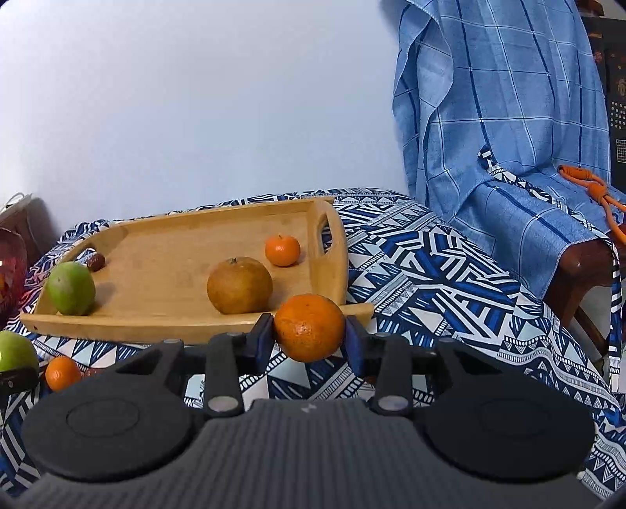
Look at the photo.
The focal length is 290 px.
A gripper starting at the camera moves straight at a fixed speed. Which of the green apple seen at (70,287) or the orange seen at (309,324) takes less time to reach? the orange
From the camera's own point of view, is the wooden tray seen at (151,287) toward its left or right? left
